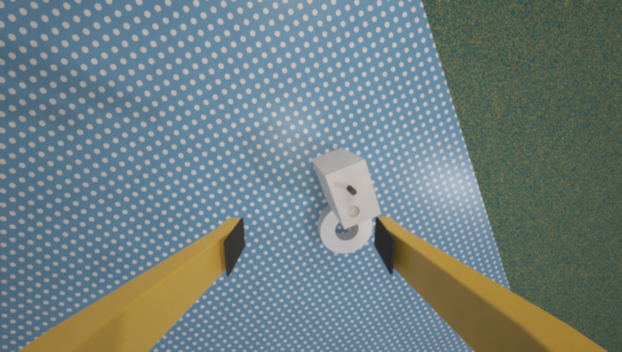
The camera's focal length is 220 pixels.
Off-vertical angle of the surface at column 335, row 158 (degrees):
0
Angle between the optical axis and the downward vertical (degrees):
18
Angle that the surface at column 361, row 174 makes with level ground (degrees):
0
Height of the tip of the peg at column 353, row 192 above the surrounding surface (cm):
1.2
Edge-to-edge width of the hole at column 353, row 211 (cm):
1.3
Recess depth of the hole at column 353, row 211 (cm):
0.3
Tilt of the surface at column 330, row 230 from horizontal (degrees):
0
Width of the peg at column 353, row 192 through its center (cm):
0.6
